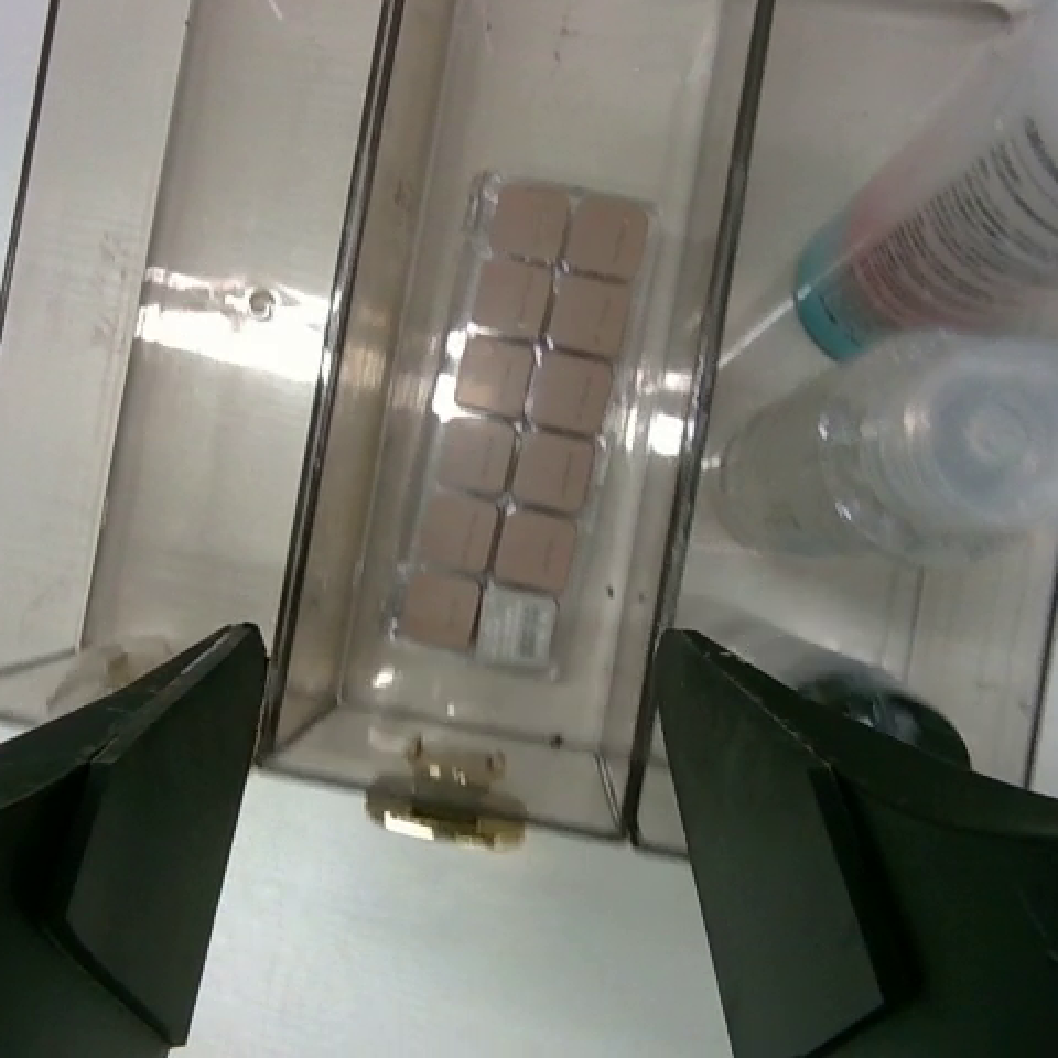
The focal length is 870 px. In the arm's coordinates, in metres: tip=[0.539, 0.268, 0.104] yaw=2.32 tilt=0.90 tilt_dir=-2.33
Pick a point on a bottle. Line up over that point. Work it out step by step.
Bottle: pixel (1028, 188)
Where the gripper would land: (486, 617)
Offset right in the picture ≈ 0.091 m
Offset up in the picture ≈ 0.073 m
Picture right, in the arm's axes = (cos(yaw), sin(yaw)) = (cos(2.32), sin(2.32)) = (-0.681, 0.732)
Picture up, in the arm's axes = (-sin(yaw), cos(yaw)) = (-0.732, -0.681)
Move = offset right × picture right + offset up × picture up = 0.091 × (-0.681, 0.732) + 0.073 × (-0.732, -0.681) = (-0.115, 0.017) m
New position = tip + move = (0.539, 0.268) + (-0.115, 0.017) = (0.424, 0.285) m
Distance to move = √((-0.115)² + 0.017²) = 0.116 m
Lined up before the move (within 0.02 m)? 0.116 ≥ 0.02, so no
